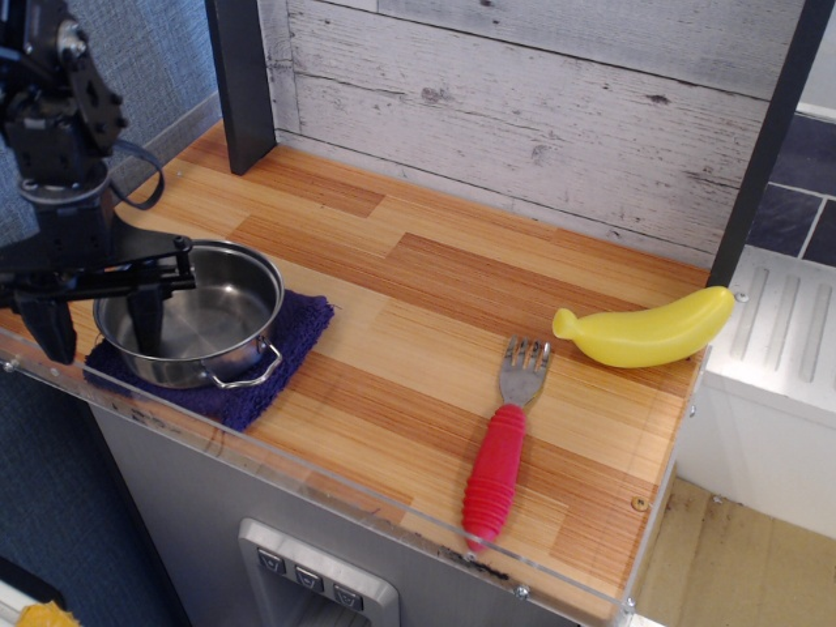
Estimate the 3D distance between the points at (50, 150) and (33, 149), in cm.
0.7
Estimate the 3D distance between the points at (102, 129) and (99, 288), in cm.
9.0
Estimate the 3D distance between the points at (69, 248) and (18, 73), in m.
0.098
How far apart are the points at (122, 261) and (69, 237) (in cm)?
2.7
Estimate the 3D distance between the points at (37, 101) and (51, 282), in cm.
9.9
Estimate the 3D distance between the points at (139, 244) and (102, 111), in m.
0.073
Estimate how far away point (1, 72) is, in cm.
30.0
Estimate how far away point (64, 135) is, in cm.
33.5
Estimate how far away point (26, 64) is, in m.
0.287
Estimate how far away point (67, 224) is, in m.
0.367
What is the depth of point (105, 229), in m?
0.376
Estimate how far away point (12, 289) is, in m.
0.397
